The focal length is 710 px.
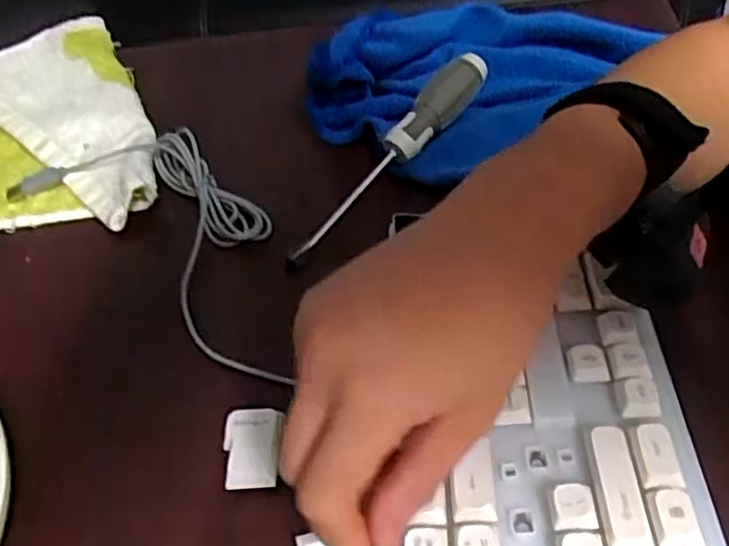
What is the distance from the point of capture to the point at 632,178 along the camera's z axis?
27.8 centimetres

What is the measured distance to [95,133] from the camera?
50.4 cm

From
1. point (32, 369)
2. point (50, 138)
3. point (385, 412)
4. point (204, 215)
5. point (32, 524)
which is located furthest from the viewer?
point (50, 138)

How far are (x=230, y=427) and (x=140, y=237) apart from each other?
0.163 metres

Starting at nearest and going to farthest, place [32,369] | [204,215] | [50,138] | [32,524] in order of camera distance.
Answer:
[32,524]
[32,369]
[204,215]
[50,138]

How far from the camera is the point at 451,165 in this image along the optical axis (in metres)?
0.423

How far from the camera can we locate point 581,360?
1.021 ft

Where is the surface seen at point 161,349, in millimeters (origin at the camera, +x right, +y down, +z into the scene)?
(-107, 40, 387)

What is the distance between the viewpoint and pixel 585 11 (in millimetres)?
1306

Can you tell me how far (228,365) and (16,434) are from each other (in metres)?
0.109

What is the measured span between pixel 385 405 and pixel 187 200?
290 mm

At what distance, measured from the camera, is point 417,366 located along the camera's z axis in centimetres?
21.2

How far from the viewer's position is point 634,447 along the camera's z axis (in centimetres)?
28.2

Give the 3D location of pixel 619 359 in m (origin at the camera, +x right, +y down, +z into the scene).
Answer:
(0.114, 0.039, 0.312)

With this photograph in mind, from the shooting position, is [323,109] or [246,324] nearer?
[246,324]

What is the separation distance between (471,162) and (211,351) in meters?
0.187

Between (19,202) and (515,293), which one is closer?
(515,293)

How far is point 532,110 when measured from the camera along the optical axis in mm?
426

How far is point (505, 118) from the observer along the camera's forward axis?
0.430 metres

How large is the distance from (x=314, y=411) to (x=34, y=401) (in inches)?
8.97

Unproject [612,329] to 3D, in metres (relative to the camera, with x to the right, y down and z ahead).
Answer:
(0.115, 0.026, 0.323)

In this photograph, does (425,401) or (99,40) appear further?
(99,40)
